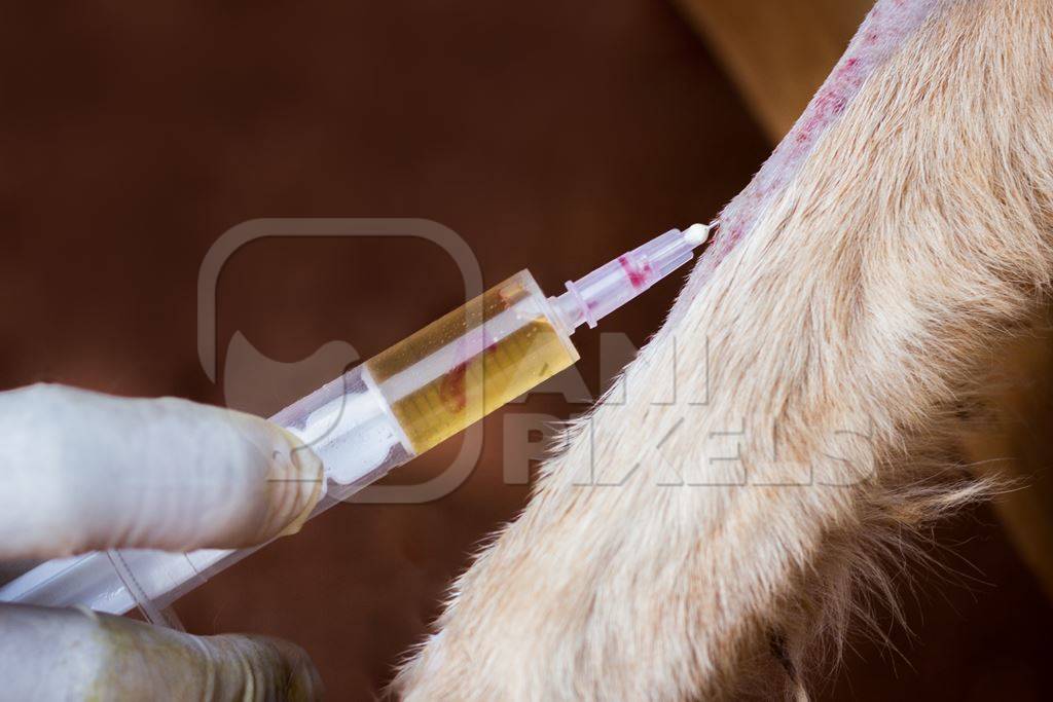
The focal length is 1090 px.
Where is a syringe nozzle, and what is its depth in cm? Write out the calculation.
Pixel: (627, 276)
Endpoints: (560, 315), (710, 226)
Apparent size = √((710 - 560)² + (315 - 226)²) = 174 px
True size ≈ 2.3 cm
Distance = focal length × true size / apparent size = 1090 × 2.3 / 174 = 14.4 cm
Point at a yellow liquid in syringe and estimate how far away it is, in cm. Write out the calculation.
Pixel: (472, 361)
Endpoints: (392, 409), (550, 315)
Apparent size = √((550 - 392)² + (409 - 315)²) = 184 px
True size ≈ 2.4 cm
Distance = focal length × true size / apparent size = 1090 × 2.4 / 184 = 14.2 cm
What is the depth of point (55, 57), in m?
0.179
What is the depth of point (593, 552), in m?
0.126
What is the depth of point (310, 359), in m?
0.182
